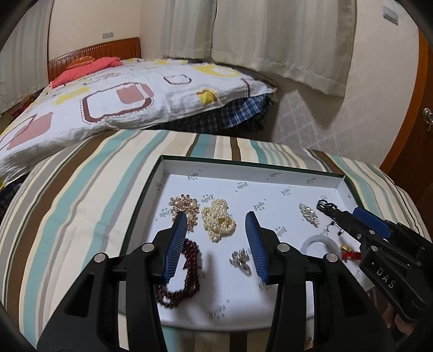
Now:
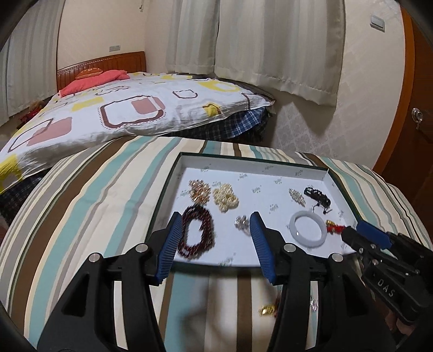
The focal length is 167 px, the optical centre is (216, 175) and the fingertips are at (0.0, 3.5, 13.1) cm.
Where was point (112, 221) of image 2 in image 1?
[82, 250]
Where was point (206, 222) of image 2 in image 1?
[191, 259]
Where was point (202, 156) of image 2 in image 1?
[189, 161]
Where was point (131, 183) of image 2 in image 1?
[103, 197]
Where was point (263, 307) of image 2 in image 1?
out of view
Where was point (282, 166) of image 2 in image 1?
[291, 173]
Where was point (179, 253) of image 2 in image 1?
[158, 302]
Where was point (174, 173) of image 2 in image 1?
[153, 184]
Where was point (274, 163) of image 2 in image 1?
[282, 169]
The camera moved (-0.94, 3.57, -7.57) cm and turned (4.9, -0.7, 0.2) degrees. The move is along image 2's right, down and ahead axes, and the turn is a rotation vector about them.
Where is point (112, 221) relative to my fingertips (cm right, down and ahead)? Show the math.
Match in image 1: (82, 250)
Lens distortion: too large to triangulate
Depth by eye ≈ 21.1 cm
Right of the camera ≈ -15.8 cm
Down from the camera ≈ 7.1 cm
From the fingertips = (right, down, depth) − fingertips = (-15.8, 7.1, 21.1) − (0.0, 3.5, 13.1) = (-15.8, 3.6, 8.0) cm
Between the fingers? no
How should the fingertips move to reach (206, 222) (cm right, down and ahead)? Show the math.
Match in image 1: (191, 259)
Lens distortion: too large to triangulate
Depth by eye ≈ 22.1 cm
Right of the camera ≈ -1.4 cm
Down from the camera ≈ 6.4 cm
From the fingertips = (right, down, depth) − fingertips = (-1.4, 6.4, 22.1) − (0.0, 3.5, 13.1) = (-1.4, 2.9, 9.0) cm
Between the fingers? no
